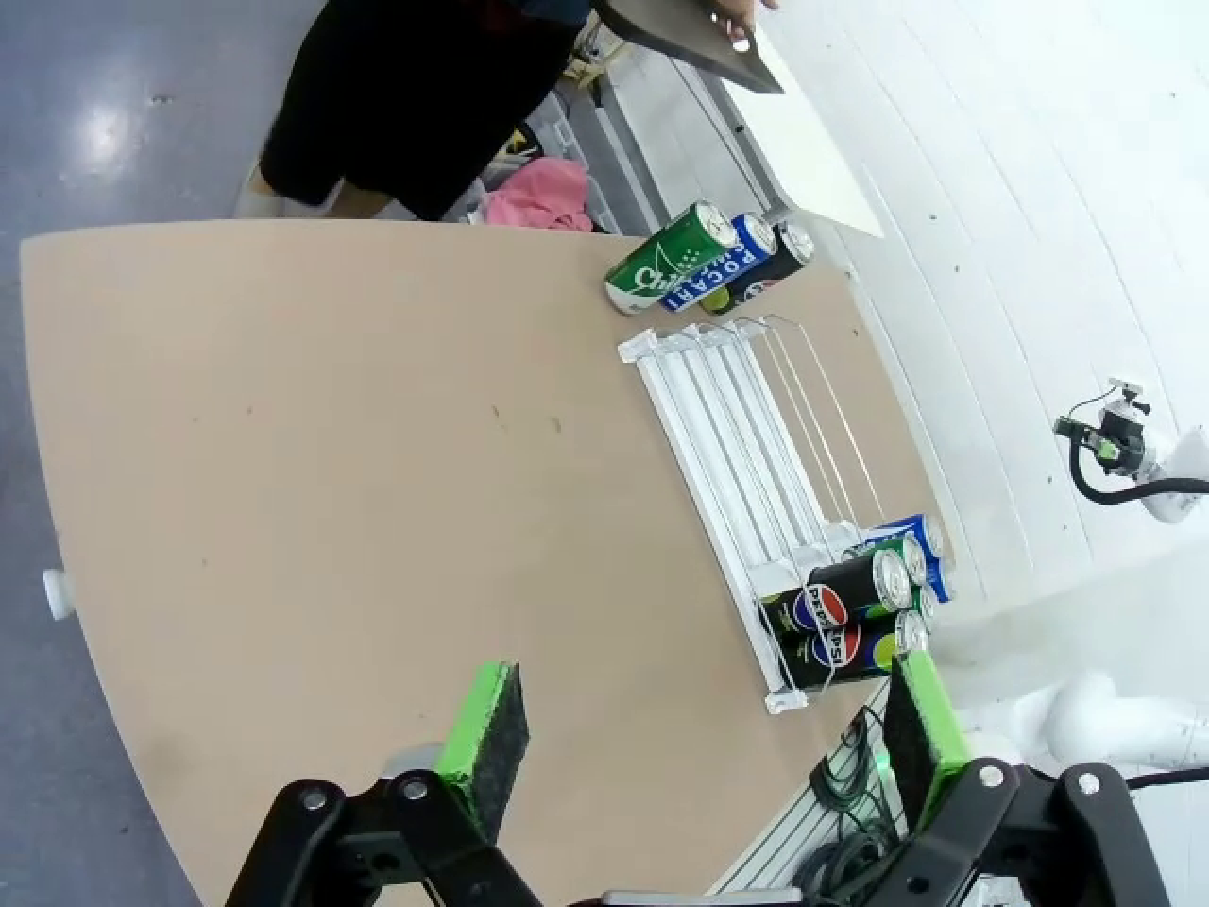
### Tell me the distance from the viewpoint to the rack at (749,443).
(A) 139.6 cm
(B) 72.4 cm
B

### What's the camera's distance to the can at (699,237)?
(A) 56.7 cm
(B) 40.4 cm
A

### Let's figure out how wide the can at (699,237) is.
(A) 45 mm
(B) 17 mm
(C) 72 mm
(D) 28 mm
A

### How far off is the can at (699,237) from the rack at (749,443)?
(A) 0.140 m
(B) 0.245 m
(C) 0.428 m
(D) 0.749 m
B

